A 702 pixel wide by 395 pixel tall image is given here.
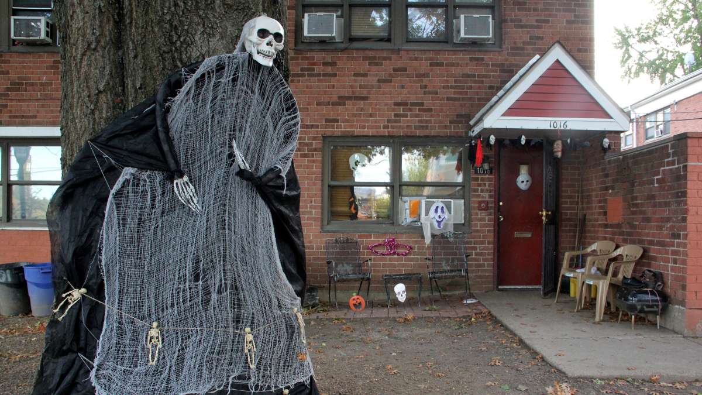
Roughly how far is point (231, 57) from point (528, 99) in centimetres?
501

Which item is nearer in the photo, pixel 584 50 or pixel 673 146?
pixel 673 146

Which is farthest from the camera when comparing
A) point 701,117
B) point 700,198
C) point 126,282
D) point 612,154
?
point 701,117

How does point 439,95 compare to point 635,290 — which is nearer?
point 635,290

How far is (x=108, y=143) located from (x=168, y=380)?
128cm

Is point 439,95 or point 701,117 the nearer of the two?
point 439,95

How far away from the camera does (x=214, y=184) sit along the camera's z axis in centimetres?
270

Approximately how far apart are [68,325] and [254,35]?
5.99 feet

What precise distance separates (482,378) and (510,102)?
3.78 m

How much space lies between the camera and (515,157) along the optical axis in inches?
317

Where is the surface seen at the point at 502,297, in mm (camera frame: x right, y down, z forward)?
(2260, 1495, 7566)

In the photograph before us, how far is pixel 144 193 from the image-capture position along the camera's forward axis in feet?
8.87

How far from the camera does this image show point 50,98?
8117mm

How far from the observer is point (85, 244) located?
2658 millimetres

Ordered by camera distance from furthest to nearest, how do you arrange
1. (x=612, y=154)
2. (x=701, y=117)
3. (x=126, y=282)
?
1. (x=701, y=117)
2. (x=612, y=154)
3. (x=126, y=282)

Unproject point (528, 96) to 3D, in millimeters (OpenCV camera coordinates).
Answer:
(2375, -1354, 6773)

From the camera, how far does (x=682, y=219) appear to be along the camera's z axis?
5578 mm

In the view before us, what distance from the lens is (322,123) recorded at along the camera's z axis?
25.9 ft

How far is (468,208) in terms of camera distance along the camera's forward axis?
7.98 metres

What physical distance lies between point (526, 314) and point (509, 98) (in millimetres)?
2839

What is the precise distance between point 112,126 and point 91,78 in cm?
81

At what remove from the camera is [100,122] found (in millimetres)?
3256

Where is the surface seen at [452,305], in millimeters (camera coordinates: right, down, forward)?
(1477, 1575, 7367)
